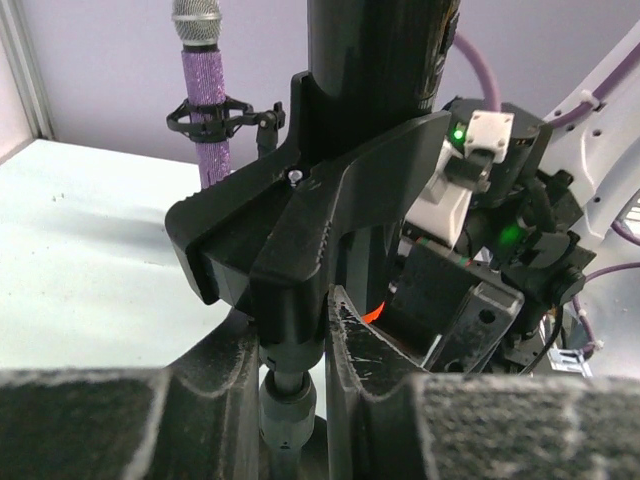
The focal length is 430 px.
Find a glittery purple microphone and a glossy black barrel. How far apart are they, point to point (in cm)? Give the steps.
Glittery purple microphone: pixel (199, 30), depth ~ 42.5 cm
Glossy black barrel: pixel (381, 40), depth ~ 10.2 cm
Gap in the image plane ~ 20.2 cm
Depth gap = 42.5 - 10.2 = 32.3 cm
Distance = sqrt(gap in the image plane**2 + depth gap**2) = sqrt(20.2**2 + 32.3**2) = 38.1 cm
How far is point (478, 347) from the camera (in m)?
0.210
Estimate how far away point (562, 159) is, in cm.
32.2
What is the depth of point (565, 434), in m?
0.030
